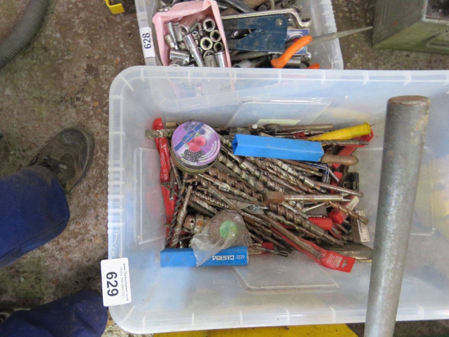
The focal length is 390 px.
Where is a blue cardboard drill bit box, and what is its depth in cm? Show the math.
Pixel: (214, 261)
Opposite edges: (160, 258), (247, 256)
Size in the image = √((247 − 160)² + (258 − 256)²) = 87 px
Real size ≈ 16.2 cm
Distance from the camera = focal length × real size / size in the image = 390 × 16.2 / 87 = 72.6 cm
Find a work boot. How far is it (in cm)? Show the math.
Pixel: (67, 156)
Opposite edges: (55, 174), (85, 131)
Size in the image = √((85 − 55)² + (174 − 131)²) = 52 px
Real size ≈ 11.7 cm
Distance from the camera = focal length × real size / size in the image = 390 × 11.7 / 52 = 87.8 cm
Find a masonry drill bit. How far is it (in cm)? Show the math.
Pixel: (298, 197)
Opposite edges: (263, 197), (342, 197)
Size in the image = 342 − 263 = 79 px
Real size ≈ 15.3 cm
Distance from the camera = focal length × real size / size in the image = 390 × 15.3 / 79 = 75.5 cm
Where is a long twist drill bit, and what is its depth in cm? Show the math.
Pixel: (261, 176)
Opposite edges: (224, 150), (301, 205)
Size in the image = √((301 − 224)² + (205 − 150)²) = 95 px
Real size ≈ 18.4 cm
Distance from the camera = focal length × real size / size in the image = 390 × 18.4 / 95 = 75.5 cm
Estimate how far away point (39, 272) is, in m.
0.91
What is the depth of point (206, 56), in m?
0.75
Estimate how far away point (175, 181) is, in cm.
75.2
